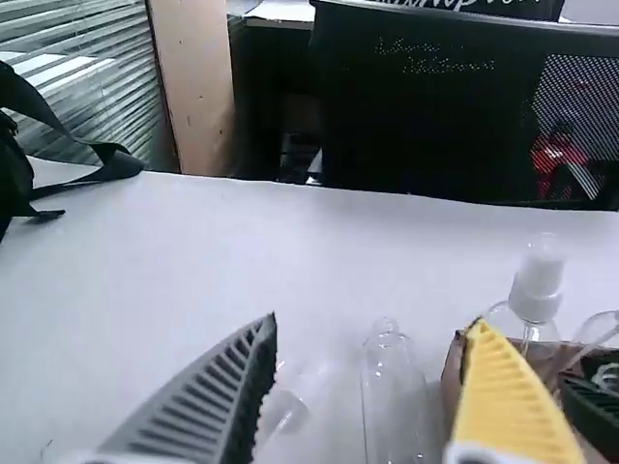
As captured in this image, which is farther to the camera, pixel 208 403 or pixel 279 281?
pixel 279 281

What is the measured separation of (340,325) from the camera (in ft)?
1.00

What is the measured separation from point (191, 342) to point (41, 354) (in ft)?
0.30

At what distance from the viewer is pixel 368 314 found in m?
0.31

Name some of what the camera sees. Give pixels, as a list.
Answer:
- dark chair [455,107]

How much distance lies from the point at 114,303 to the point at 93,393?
66mm

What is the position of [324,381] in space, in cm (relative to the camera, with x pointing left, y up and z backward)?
(-1.4, -9.6, -27.5)

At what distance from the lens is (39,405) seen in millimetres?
254

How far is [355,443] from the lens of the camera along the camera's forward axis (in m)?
0.25

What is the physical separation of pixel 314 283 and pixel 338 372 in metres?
0.07

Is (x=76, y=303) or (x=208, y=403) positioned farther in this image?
(x=76, y=303)

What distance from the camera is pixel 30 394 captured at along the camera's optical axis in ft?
0.84

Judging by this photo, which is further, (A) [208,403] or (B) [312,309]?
(B) [312,309]

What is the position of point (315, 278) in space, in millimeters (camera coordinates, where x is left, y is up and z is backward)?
(-10, -38, -334)

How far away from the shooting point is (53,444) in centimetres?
24.1

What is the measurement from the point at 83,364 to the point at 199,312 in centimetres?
7.6

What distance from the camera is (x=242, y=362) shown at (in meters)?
0.10

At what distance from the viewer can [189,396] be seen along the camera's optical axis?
0.302ft
